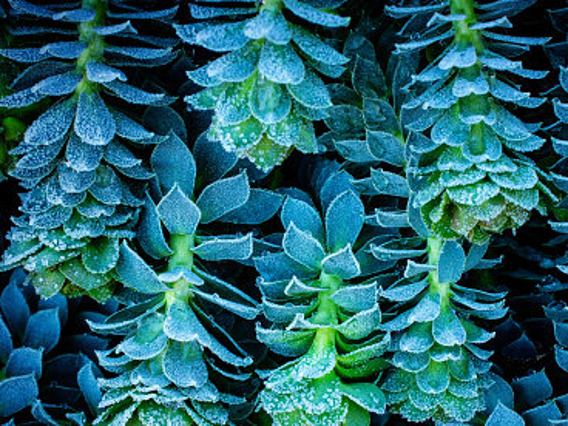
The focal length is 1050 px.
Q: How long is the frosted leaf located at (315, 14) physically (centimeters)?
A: My estimate is 2.2cm.
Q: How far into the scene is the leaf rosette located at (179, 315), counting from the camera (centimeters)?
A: Estimated at 36.8cm.
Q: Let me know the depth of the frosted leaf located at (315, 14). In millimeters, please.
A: I'd estimate 346mm.
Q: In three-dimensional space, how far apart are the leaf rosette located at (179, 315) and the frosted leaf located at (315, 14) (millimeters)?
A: The distance is about 114mm.
